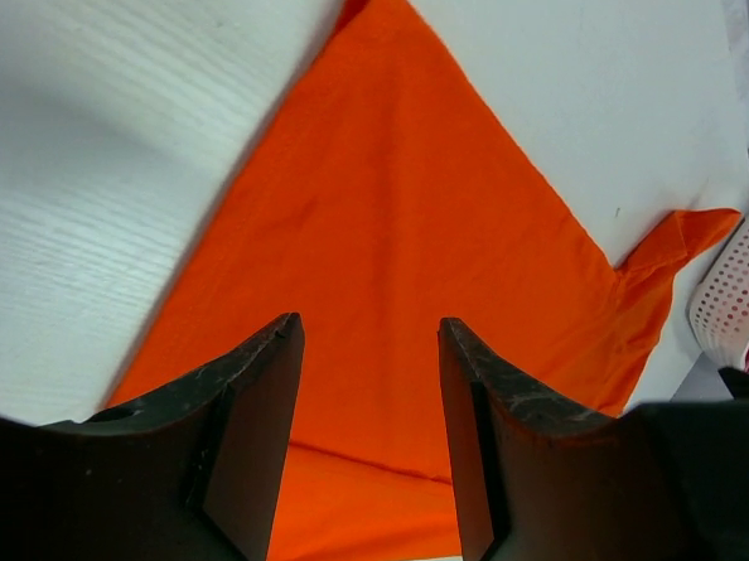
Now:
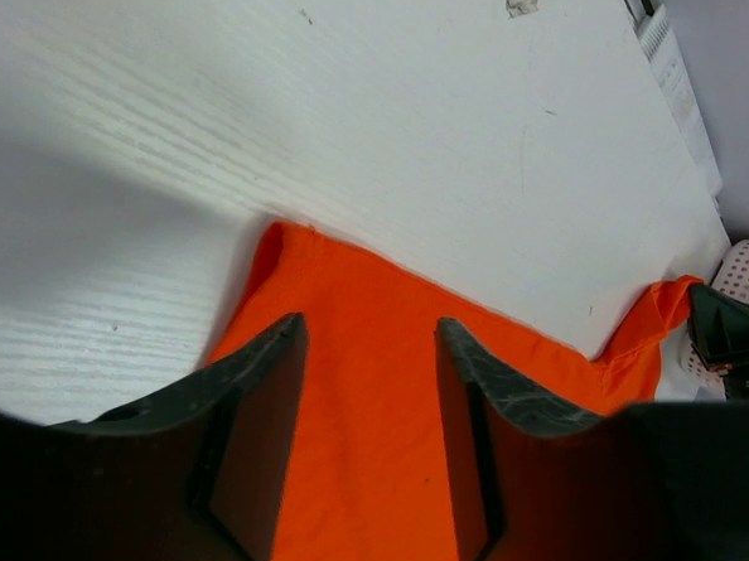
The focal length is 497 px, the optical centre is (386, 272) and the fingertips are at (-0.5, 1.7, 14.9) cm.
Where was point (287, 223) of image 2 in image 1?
out of view
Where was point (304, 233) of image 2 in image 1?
out of view
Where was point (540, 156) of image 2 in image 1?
[599, 17]
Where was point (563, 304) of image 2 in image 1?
[594, 191]
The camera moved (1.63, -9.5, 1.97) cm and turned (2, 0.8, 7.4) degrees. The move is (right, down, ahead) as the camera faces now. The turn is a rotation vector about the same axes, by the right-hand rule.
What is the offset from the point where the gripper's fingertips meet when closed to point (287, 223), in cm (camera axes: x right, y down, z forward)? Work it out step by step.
Same point in image 1: out of view, so can't triangulate
Depth ≈ 18.4 cm
Right of the camera = (x - centre x) × depth / focal length = (287 - 386) × 18.4 / 497 = -3.7 cm
Down from the camera = (y - centre y) × depth / focal length = (223 - 272) × 18.4 / 497 = -1.8 cm
From the fingertips = (right, down, depth) - fingertips = (-3.7, -1.8, 18.4) - (-0.5, 1.7, 14.9) = (-3.2, -3.5, 3.5) cm
Would closing now pinch that exact spot? no
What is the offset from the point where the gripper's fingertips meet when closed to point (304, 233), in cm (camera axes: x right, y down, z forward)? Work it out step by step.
Same point in image 1: out of view, so can't triangulate
Depth ≈ 18.8 cm
Right of the camera = (x - centre x) × depth / focal length = (304 - 386) × 18.8 / 497 = -3.1 cm
Down from the camera = (y - centre y) × depth / focal length = (233 - 272) × 18.8 / 497 = -1.5 cm
From the fingertips = (right, down, depth) - fingertips = (-3.1, -1.5, 18.8) - (-0.5, 1.7, 14.9) = (-2.6, -3.2, 3.9) cm
Would closing now pinch that exact spot? no
